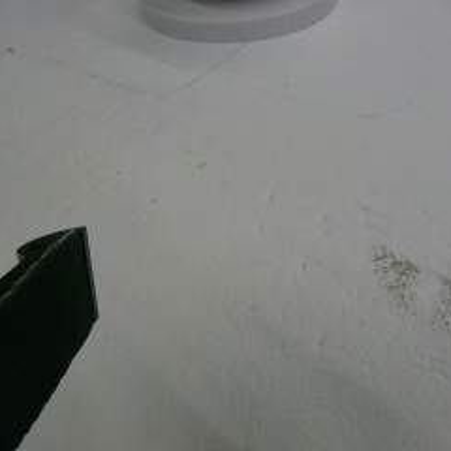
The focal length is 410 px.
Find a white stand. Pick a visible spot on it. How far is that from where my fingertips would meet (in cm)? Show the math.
Where the fingertips would meet: pixel (275, 249), depth ≈ 11.2 cm
White stand: pixel (203, 21), depth ≈ 29.8 cm
Forward = object depth - fingertip depth = 29.8 - 11.2 = 18.6 cm
Right of the fingertips ≈ -3.8 cm
Down from the fingertips ≈ -15.5 cm
Distance = √(forward² + right² + down²) = √(18.6² + (-3.8)² + (-15.5)²) = 24.5 cm
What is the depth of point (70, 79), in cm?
28.3
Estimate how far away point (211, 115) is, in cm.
24.1
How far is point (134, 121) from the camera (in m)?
0.24
